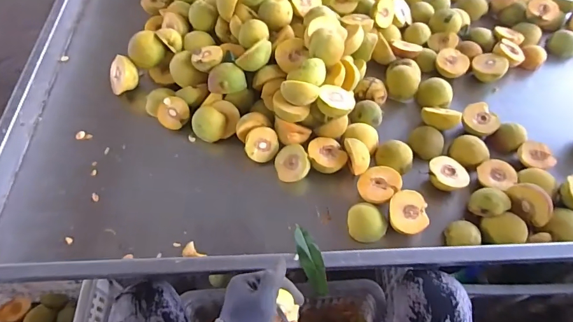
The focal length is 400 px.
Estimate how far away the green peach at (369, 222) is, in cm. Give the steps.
Endpoints: (367, 202), (367, 243)
Actual size: about 6.2 cm
Size in pixels = 243 - 202 = 41 px
Depth = focal length * actual size / size in pixels = 400 * 6.2 / 41 = 60.5 cm
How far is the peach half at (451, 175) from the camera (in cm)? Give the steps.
Endpoints: (429, 174), (469, 174)
Actual size: about 6.4 cm
Size in pixels = 469 - 429 = 40 px
Depth = focal length * actual size / size in pixels = 400 * 6.4 / 40 = 64.0 cm
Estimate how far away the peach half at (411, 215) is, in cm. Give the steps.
Endpoints: (409, 189), (409, 234)
Actual size: about 6.8 cm
Size in pixels = 234 - 189 = 45 px
Depth = focal length * actual size / size in pixels = 400 * 6.8 / 45 = 60.4 cm
